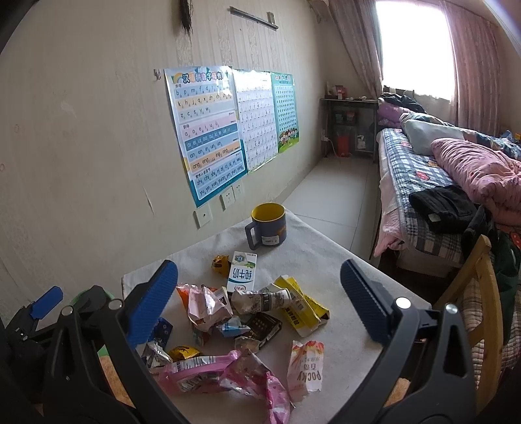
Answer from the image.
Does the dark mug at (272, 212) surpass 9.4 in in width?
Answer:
no
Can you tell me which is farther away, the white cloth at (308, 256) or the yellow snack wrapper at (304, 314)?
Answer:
white cloth
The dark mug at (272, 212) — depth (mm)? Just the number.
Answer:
523
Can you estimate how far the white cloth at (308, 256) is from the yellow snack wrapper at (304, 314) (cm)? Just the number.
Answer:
17.8
